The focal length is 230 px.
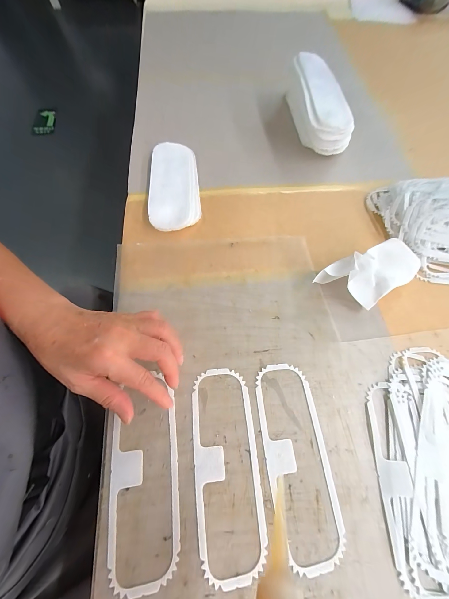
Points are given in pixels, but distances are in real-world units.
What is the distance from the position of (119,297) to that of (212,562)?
305 mm

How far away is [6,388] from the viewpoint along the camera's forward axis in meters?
0.197

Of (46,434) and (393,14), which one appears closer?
(46,434)

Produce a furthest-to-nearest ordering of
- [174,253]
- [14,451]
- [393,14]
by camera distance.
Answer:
[393,14], [174,253], [14,451]

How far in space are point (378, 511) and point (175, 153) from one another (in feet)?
1.892

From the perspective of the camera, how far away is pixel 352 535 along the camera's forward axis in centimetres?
23.5

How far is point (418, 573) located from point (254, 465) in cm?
17.6

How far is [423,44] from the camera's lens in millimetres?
785

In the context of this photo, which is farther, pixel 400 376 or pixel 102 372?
pixel 400 376

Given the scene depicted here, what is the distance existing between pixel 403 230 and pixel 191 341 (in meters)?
0.367

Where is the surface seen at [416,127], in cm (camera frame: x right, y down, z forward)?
(86.0, -77.1, 104.9)

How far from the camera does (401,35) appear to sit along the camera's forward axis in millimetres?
755

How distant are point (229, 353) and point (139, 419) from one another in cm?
13.0

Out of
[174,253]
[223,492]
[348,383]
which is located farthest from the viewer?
[174,253]

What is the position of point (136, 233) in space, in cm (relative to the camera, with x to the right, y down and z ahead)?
(-13.7, -10.3, 36.6)

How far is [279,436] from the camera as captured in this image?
26.8 cm

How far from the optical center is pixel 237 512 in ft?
0.788

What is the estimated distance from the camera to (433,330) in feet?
1.052

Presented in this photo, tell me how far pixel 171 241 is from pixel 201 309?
0.397 feet

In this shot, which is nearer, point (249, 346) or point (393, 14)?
point (249, 346)

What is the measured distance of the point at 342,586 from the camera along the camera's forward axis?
0.221 m

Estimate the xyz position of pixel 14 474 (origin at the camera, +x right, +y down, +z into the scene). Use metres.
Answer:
(-0.171, 0.143, 0.191)

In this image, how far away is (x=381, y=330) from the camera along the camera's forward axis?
321mm
